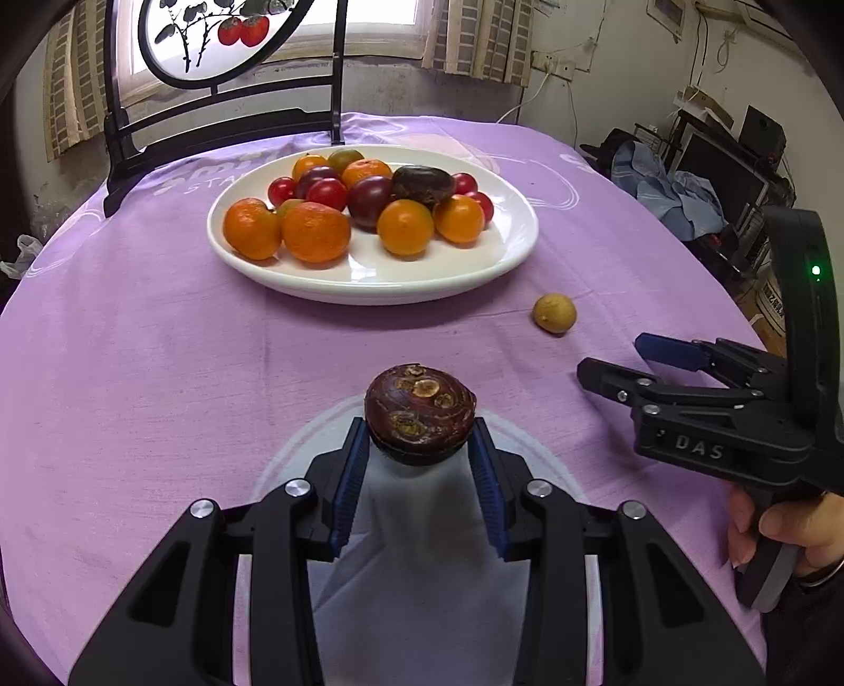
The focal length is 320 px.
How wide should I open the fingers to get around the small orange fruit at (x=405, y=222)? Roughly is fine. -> Around 4 cm.
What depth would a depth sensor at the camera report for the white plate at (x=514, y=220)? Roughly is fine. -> Around 24 cm.
